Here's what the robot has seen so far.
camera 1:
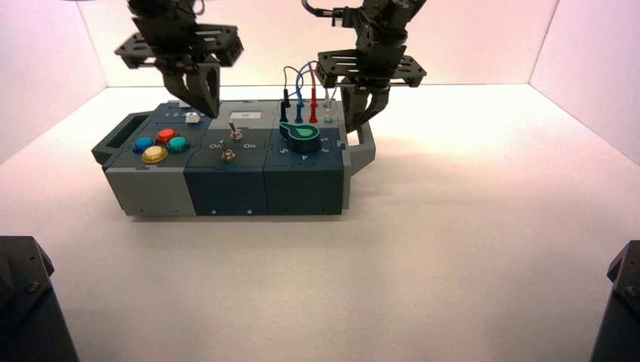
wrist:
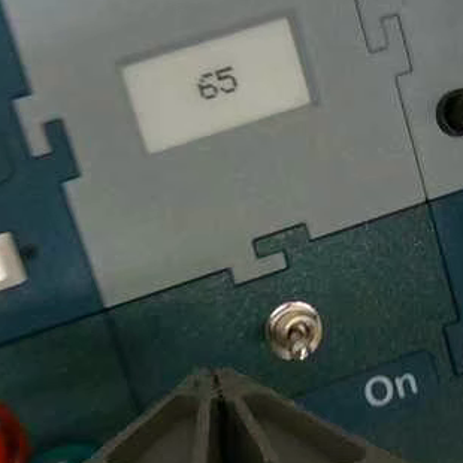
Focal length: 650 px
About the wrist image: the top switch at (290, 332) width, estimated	1.7 centimeters
